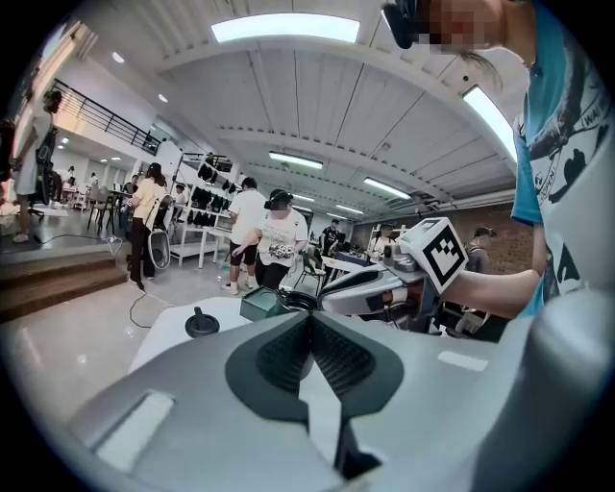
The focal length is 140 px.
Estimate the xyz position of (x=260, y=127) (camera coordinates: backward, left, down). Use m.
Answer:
(-2.313, 0.948, -2.232)

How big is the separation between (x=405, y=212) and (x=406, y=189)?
988mm

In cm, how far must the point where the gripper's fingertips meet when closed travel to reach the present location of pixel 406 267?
11.9

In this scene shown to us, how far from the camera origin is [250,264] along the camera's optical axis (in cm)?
189.1

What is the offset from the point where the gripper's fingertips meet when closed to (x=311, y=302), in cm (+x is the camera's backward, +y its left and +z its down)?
(-20.3, 0.3, 8.4)

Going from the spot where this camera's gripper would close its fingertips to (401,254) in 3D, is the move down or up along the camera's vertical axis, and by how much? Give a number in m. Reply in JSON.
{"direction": "up", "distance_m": 0.036}

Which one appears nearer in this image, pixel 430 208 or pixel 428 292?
pixel 428 292

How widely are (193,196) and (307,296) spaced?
2.677 meters

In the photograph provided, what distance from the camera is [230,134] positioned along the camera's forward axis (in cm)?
245.6

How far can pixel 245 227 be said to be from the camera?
1642mm

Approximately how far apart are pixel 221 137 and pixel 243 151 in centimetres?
87.0

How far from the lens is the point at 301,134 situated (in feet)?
7.715

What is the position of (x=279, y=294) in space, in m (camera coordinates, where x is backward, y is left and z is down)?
(-0.306, 0.067, 0.117)

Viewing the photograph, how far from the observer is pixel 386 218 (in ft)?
14.512

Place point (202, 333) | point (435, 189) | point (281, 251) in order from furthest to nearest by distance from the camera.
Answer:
point (435, 189) → point (281, 251) → point (202, 333)

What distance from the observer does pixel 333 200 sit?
467.3cm

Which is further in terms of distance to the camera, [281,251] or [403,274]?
[281,251]

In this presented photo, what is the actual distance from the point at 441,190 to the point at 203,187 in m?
5.146

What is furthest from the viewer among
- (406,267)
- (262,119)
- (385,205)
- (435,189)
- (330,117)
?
(385,205)

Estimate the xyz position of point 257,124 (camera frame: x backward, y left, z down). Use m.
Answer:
(-2.224, 0.999, -2.237)

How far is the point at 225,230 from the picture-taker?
2.296m

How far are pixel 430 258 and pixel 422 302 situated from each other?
5.1 centimetres

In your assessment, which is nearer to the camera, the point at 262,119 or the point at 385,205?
the point at 262,119

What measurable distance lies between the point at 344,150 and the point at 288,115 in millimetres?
1236

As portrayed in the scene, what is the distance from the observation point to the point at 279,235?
1.360 m

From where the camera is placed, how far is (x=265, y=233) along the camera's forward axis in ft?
4.511

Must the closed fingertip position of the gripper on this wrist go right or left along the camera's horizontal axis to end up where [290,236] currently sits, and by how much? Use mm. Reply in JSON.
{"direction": "left", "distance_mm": 188}
